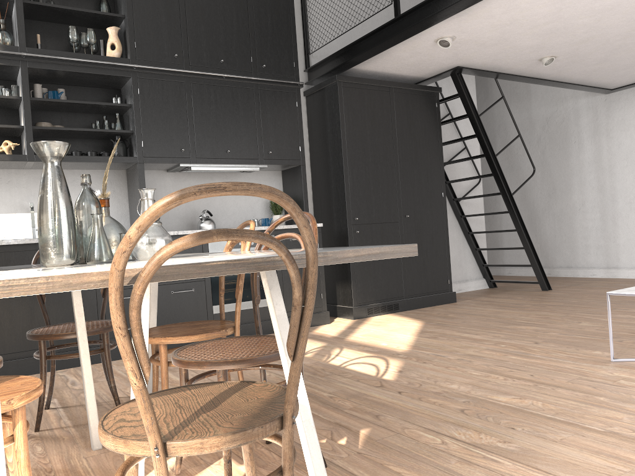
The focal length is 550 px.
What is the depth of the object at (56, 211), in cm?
171.7
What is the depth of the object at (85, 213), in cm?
186.0
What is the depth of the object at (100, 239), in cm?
174.3
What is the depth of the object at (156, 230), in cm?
170.2
